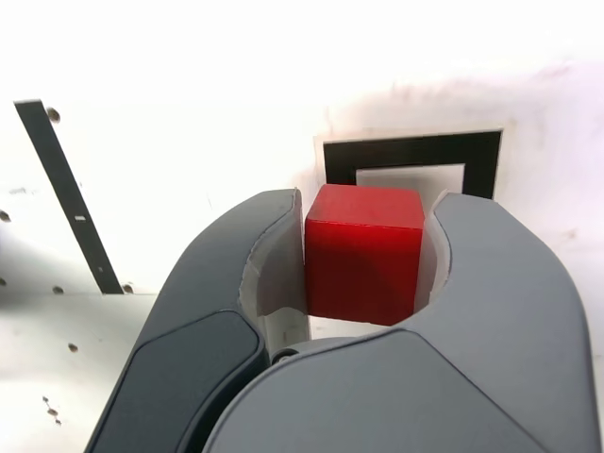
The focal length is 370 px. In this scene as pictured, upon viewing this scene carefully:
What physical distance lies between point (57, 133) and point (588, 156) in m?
0.315

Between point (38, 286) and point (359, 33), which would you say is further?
point (38, 286)

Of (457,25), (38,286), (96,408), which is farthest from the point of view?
(96,408)

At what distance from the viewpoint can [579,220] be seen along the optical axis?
21.5 cm

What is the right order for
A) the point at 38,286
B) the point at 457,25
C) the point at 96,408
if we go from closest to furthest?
the point at 457,25
the point at 38,286
the point at 96,408

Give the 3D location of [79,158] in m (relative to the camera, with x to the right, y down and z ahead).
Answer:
(-0.144, -0.045, 0.241)

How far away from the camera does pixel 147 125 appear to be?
8.82 inches

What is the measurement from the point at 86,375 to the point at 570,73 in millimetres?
438

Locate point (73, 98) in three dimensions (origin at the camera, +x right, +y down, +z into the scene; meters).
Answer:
(-0.137, -0.078, 0.222)

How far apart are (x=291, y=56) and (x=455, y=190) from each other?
121 mm

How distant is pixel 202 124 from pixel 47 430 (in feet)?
1.356

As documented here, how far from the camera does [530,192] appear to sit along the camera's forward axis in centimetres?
21.2

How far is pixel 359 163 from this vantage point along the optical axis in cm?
21.8

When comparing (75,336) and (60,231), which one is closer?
(60,231)

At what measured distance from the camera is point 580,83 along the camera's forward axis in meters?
0.183

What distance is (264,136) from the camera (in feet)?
0.713

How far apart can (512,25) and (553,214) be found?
0.359ft

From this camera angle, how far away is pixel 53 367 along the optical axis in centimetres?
35.2

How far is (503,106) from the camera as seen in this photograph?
19.2cm

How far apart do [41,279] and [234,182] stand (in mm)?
195

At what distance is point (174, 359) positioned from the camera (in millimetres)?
67

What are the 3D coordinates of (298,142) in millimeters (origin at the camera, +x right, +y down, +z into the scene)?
(0, -50, 216)

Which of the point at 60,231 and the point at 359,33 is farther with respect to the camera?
the point at 60,231
